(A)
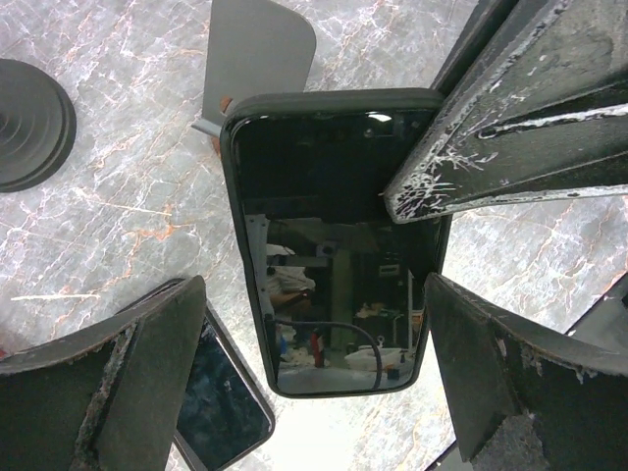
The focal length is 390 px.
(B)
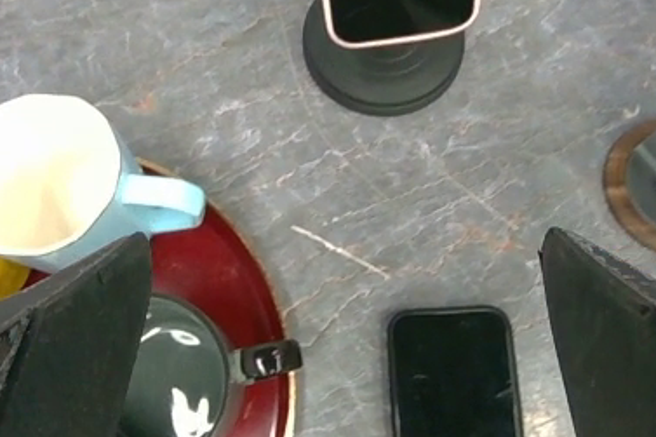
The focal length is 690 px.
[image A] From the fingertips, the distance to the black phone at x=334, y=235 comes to 1 inch.
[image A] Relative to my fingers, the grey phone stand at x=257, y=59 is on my left.
